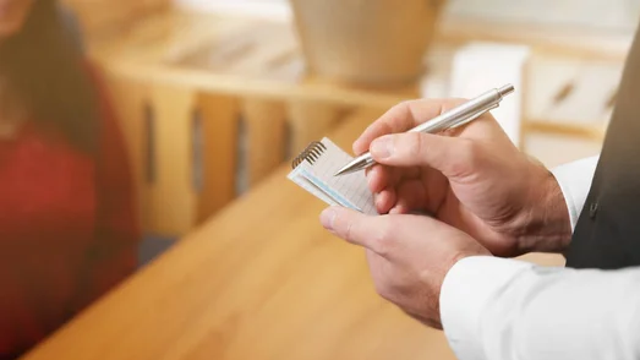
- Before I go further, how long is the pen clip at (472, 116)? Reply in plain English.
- The true length of the pen clip at (472, 116), not its pixel size, is 40 millimeters.
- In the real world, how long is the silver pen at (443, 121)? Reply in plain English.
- The longest measurement of the silver pen at (443, 121) is around 141 millimeters.
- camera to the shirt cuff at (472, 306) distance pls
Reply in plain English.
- The z-distance from the camera to the shirt cuff at (472, 306) is 855 millimeters.
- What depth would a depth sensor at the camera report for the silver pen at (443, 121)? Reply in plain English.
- The silver pen at (443, 121) sits 983 millimeters from the camera.
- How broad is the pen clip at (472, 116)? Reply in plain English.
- Measured across, the pen clip at (472, 116) comes to 5 millimeters.
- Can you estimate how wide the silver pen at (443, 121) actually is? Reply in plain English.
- The breadth of the silver pen at (443, 121) is about 11 millimeters.
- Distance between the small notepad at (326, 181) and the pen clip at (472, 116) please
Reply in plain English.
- A straight line from the small notepad at (326, 181) to the pen clip at (472, 116) would be 115 millimeters long.
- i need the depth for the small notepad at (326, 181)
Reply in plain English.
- Looking through the camera, the small notepad at (326, 181) is about 964 millimeters away.
